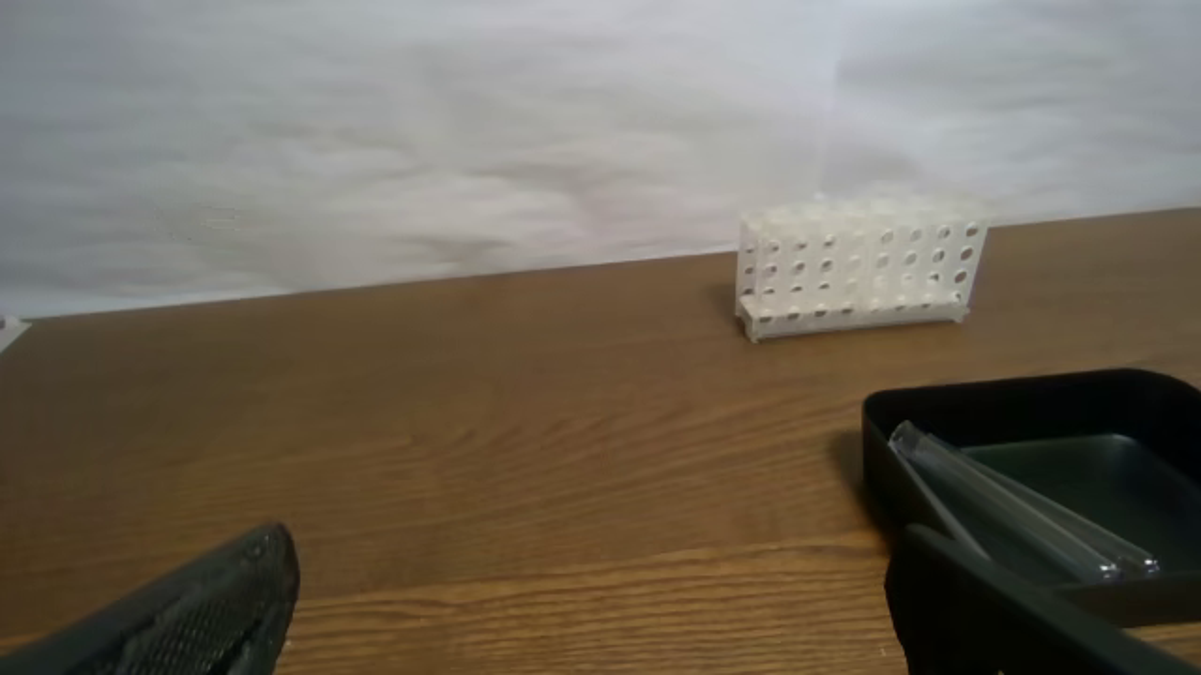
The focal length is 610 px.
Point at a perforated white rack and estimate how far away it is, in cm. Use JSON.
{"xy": [852, 263], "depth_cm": 46.3}
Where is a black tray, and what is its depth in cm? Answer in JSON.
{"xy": [1091, 434], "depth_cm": 36.3}
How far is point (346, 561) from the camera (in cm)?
32.1
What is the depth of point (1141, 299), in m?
0.504
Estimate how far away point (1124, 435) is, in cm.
35.7
